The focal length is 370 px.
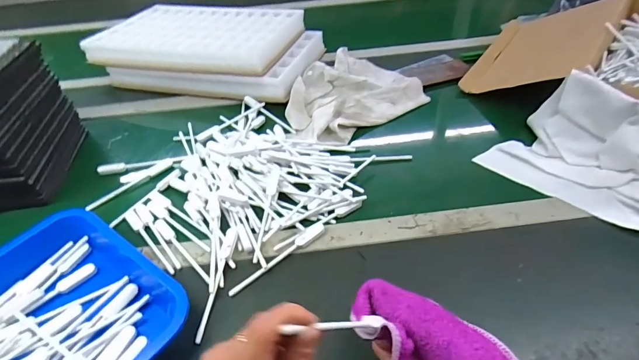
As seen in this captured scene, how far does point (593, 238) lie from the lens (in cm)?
45.6

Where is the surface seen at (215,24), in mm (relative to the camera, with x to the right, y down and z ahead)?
(-230, -344, 818)

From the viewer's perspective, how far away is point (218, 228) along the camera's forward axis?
498 mm

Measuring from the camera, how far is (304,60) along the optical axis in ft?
2.573

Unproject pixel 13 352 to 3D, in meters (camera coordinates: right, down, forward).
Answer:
(-0.319, 0.179, 0.384)

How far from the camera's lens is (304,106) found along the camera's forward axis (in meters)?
0.690

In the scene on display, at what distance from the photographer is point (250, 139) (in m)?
0.623

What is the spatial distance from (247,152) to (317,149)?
113 mm

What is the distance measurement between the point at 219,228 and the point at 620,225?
0.519 metres

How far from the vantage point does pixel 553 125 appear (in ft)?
1.885

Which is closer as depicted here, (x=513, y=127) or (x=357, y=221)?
(x=357, y=221)

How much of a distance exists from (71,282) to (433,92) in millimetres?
672

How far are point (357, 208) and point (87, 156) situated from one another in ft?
1.626

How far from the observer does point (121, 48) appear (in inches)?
30.17

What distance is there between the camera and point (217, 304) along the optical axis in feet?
1.405

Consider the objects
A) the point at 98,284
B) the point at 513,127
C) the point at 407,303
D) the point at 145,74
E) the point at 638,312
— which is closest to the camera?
the point at 407,303

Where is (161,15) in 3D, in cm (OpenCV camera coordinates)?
(-37.6, -39.1, 87.8)

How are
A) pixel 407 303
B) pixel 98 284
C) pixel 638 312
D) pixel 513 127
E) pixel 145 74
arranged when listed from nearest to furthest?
pixel 407 303 → pixel 638 312 → pixel 98 284 → pixel 513 127 → pixel 145 74

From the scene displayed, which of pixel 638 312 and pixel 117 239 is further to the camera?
pixel 117 239

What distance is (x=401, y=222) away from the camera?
49.7cm

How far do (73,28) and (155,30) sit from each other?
12.47 inches

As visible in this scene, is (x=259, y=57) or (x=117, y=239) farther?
(x=259, y=57)

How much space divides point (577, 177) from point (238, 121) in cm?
55.4
